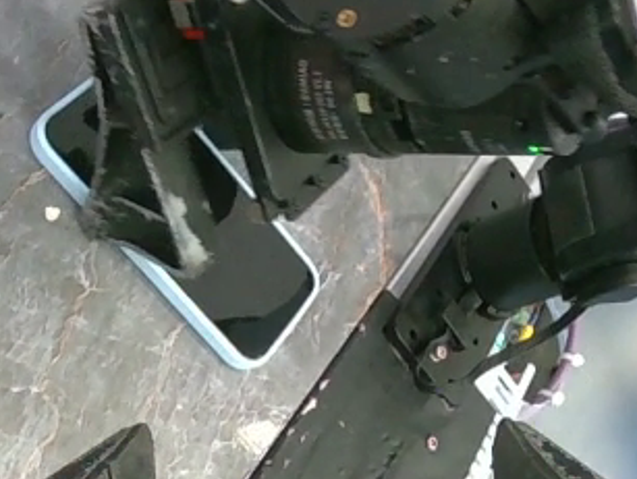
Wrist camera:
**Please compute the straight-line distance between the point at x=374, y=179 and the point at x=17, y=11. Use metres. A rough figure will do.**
0.22

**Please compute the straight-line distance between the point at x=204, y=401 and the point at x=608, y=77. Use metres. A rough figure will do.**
0.24

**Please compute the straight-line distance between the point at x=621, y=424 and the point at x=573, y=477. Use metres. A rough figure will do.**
0.54

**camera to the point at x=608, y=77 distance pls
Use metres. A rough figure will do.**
0.22

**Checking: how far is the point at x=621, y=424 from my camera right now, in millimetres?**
603

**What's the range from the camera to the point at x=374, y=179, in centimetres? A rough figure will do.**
51

